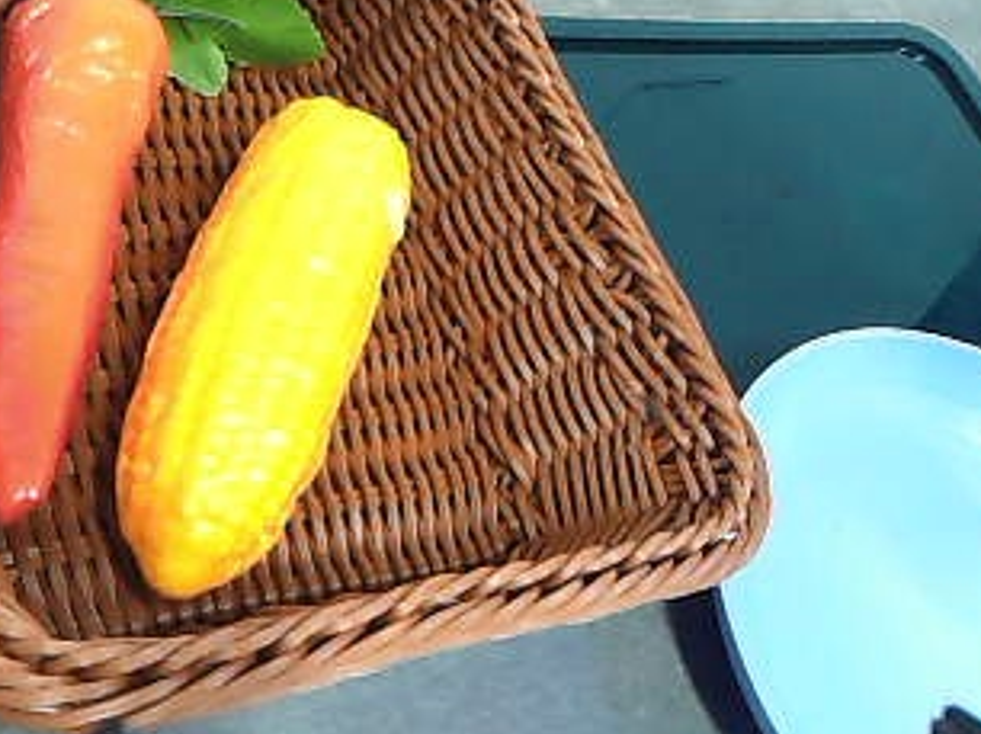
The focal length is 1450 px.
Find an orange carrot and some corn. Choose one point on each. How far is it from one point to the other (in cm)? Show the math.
Orange carrot: pixel (65, 229), depth ≈ 33.1 cm
Corn: pixel (261, 344), depth ≈ 32.0 cm
Difference in the image plane ≈ 5.3 cm
Depth difference = 33.1 − 32.0 = 1.1 cm
Distance = √(difference in the image plane² + depth difference²) = √(5.3² + 1.1²) = 5.4 cm
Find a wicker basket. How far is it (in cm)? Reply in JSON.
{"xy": [335, 626], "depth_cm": 27.7}
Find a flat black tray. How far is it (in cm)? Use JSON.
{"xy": [806, 181], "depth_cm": 53.3}
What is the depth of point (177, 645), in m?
0.260
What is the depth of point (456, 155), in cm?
41.1
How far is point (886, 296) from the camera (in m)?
0.515
